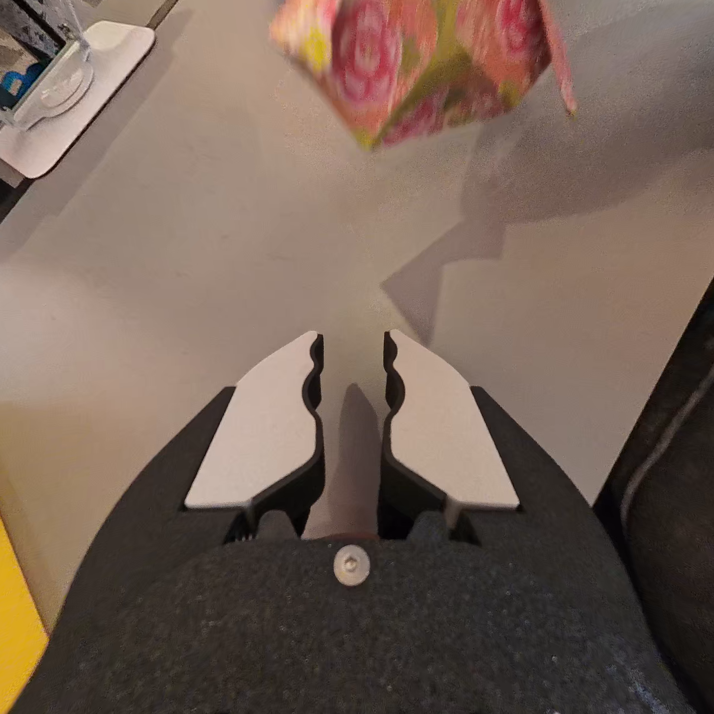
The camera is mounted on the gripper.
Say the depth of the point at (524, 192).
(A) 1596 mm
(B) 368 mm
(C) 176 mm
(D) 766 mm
C
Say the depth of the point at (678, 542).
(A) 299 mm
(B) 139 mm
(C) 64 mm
B
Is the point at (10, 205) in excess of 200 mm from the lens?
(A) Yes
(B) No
A
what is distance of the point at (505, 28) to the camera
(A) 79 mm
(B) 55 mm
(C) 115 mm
C
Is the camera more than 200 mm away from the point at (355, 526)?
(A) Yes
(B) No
B
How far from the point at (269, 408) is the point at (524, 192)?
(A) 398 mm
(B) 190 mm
B
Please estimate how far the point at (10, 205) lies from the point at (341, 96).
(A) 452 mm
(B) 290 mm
A
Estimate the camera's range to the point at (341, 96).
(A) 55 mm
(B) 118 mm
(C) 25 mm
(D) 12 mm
B
